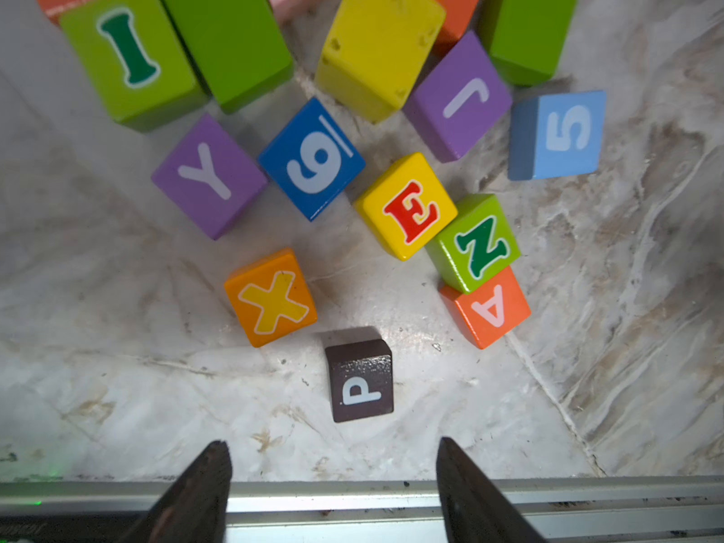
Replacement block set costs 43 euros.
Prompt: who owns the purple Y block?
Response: Can't tell from the photo.

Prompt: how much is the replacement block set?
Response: The replacement block set costs 43 euros.

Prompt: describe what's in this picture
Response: Colourful blocks, many with letters or numbers on them, are scattered on a marble-patterned surface, with two dark gripper fingers at the bottom edge.

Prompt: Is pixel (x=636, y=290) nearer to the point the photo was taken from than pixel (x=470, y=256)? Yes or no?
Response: No

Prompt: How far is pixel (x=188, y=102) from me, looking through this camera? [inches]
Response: 4.0 inches

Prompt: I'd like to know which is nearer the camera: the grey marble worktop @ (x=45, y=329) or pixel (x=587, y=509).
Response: The grey marble worktop @ (x=45, y=329)

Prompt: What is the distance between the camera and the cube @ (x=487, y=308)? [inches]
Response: 5.6 inches

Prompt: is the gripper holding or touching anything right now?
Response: No, the gripper is open and not holding anything.

